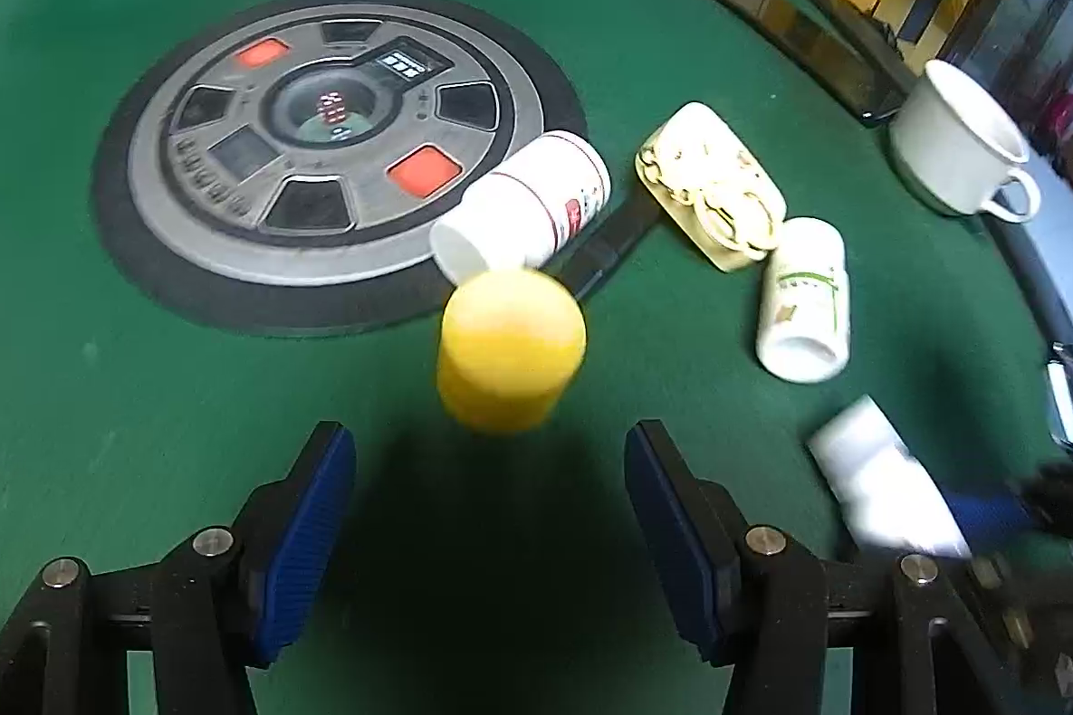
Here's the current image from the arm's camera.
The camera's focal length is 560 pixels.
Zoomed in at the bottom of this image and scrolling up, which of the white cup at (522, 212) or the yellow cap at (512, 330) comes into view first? the yellow cap
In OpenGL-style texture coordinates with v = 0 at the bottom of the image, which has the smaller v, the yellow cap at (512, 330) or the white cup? the yellow cap
